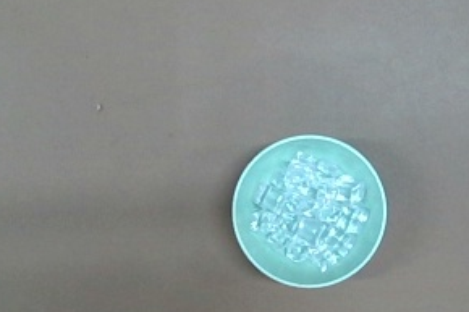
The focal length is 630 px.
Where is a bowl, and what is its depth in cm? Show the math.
Pixel: (309, 214)
Opposite edges: (255, 266), (363, 157)
Apparent size = sqrt((363 - 255)^2 + (266 - 157)^2) = 153 px
Actual size ≈ 13.7 cm
Depth = focal length * actual size / apparent size = 630 * 13.7 / 153 = 56.4 cm
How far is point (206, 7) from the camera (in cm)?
58.1
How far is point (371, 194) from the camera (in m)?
0.564
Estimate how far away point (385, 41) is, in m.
0.582
